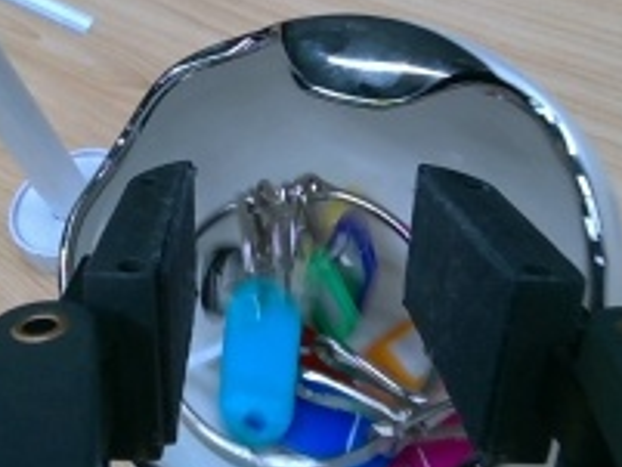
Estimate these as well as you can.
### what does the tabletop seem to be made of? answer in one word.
wood

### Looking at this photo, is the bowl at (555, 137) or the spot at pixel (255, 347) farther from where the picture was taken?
Farther: the spot at pixel (255, 347)

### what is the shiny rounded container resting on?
it's resting on a light wooden surface.

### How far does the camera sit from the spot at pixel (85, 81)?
It's 34.8 cm away.

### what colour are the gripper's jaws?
the gripper's jaws are black.

